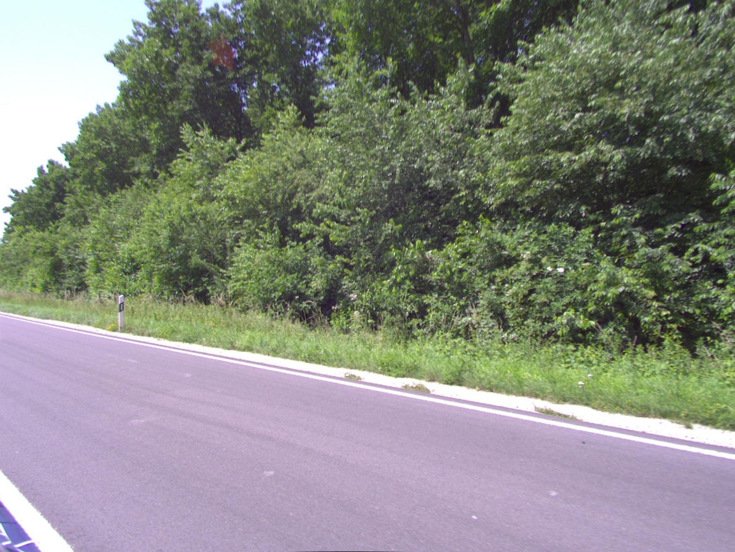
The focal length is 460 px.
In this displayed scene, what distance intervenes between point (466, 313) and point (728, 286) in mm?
5250

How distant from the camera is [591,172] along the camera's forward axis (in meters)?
11.4

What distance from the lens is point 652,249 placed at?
10108 millimetres

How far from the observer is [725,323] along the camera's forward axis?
907cm

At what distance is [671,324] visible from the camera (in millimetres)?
8670

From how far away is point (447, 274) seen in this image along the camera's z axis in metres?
11.6

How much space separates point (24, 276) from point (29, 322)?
27639 millimetres

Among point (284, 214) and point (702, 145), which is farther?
point (284, 214)

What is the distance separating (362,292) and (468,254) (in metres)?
3.30

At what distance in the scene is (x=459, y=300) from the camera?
1162cm

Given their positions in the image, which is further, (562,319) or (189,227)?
(189,227)

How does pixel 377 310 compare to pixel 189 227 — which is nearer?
pixel 377 310

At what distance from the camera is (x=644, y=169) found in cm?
1130

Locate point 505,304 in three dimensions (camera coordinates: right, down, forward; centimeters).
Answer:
(311, 63, 1053)

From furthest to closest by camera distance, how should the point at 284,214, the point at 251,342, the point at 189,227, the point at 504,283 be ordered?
the point at 189,227 → the point at 284,214 → the point at 504,283 → the point at 251,342

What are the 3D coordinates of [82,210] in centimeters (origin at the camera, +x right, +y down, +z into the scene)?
(-2275, -505, 3569)

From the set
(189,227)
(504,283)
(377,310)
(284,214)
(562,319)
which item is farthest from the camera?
(189,227)

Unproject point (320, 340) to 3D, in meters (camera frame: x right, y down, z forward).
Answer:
(-1.02, 1.35, 9.93)

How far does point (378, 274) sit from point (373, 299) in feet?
8.26

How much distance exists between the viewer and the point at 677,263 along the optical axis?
9.18 metres

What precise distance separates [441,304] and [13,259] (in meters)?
52.9

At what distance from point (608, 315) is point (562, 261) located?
1428 millimetres

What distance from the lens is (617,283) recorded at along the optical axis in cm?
888
